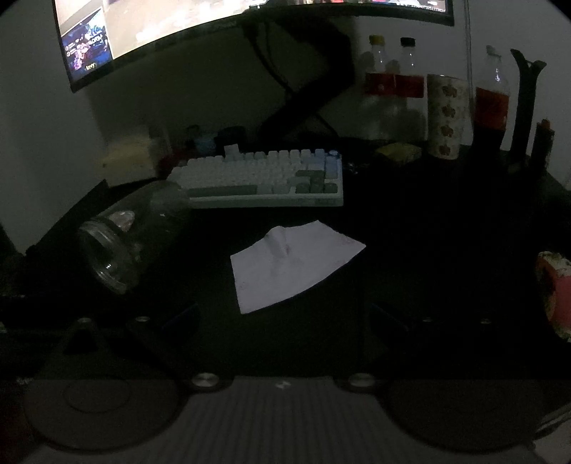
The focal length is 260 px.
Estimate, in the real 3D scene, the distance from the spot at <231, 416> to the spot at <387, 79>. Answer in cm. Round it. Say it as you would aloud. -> Fifty-six centimetres
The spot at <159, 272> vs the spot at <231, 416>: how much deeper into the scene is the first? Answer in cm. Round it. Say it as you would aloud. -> Twenty-five centimetres
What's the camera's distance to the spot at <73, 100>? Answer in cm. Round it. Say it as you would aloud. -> Fifty-eight centimetres
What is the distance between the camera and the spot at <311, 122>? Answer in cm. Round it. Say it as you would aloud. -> Fifty-seven centimetres
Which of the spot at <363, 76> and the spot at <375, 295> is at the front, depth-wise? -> The spot at <375, 295>
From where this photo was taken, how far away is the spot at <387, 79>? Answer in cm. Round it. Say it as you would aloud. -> Forty-three centimetres
